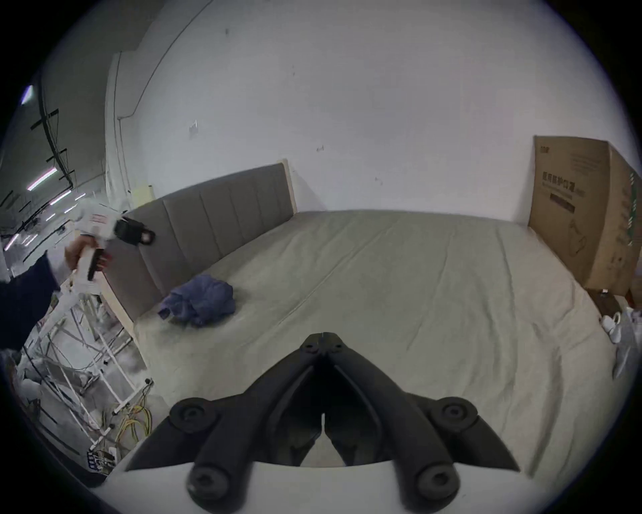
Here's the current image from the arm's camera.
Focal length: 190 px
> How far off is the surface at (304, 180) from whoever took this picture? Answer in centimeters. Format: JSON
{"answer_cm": 118.7}
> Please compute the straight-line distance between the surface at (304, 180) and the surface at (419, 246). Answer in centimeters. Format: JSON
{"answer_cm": 87.7}
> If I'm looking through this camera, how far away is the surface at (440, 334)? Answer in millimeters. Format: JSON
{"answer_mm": 297}
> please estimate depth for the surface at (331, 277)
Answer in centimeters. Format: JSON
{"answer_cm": 53.2}
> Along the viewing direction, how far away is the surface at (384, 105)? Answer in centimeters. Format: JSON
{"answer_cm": 74.5}
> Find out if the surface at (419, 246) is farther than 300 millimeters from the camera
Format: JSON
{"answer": true}
